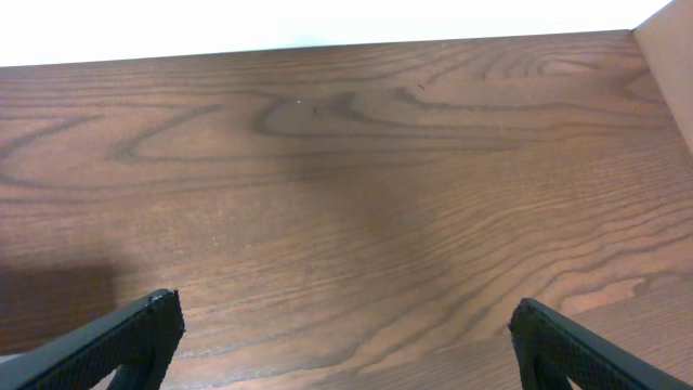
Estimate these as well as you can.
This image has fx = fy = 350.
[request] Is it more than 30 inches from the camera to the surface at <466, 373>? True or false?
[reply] False
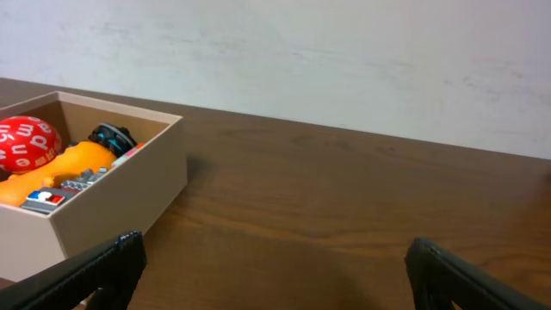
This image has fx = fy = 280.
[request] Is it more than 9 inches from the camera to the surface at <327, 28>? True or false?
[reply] True
